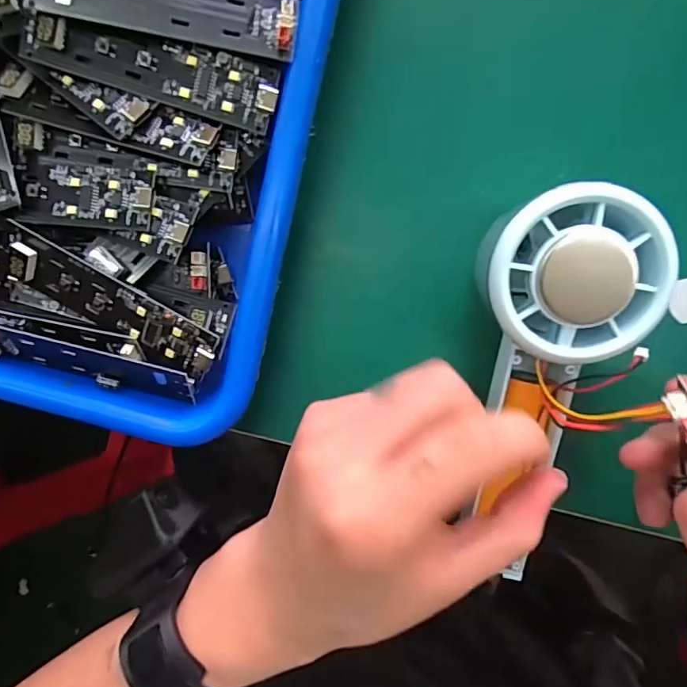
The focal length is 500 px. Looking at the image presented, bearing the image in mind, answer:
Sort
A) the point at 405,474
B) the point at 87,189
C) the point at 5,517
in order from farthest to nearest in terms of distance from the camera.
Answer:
1. the point at 5,517
2. the point at 87,189
3. the point at 405,474

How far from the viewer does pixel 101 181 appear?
19.6cm

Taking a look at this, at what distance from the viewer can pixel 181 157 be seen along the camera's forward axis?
0.615ft

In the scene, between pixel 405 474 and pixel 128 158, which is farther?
pixel 128 158

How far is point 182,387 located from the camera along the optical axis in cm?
20.5

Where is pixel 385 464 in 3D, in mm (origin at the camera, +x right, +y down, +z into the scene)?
(13, 36, 147)

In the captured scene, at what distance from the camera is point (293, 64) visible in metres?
0.188

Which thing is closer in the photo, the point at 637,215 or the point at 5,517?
the point at 637,215

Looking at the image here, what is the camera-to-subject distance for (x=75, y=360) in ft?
0.685

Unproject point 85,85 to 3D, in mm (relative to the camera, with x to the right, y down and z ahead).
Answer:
(-96, -96, 191)

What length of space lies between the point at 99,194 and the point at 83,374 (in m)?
0.075

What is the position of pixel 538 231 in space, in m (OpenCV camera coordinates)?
(0.063, -0.036, 0.161)

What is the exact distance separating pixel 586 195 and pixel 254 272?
4.70 inches

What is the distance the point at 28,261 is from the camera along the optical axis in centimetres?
19.4

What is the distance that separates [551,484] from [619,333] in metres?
0.055

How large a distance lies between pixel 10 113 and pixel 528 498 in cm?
23.8

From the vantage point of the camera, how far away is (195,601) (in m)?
0.212

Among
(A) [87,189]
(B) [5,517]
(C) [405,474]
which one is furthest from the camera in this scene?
(B) [5,517]

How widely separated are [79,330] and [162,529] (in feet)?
0.301

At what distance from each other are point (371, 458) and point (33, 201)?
0.166 meters

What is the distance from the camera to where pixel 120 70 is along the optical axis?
18.9 centimetres

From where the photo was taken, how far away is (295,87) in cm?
19.0

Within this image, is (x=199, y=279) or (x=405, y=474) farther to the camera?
(x=199, y=279)
